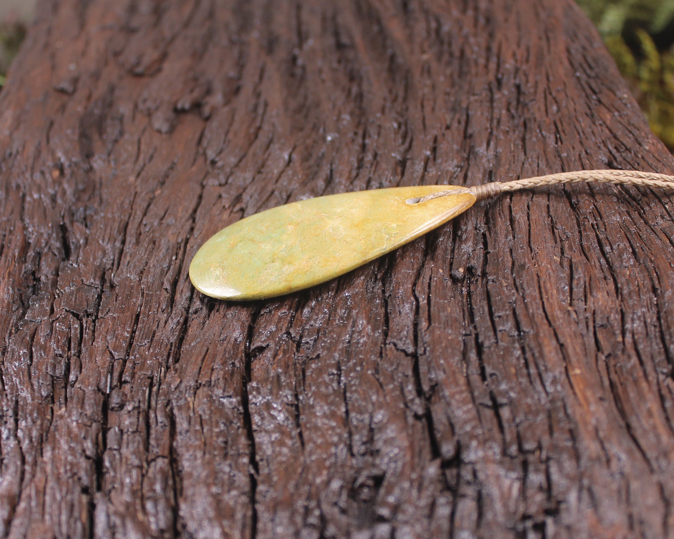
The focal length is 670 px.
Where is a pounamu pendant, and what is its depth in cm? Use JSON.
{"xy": [317, 240], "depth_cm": 14.1}
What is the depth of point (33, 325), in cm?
14.0
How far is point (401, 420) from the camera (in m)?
0.118
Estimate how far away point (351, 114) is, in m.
0.182
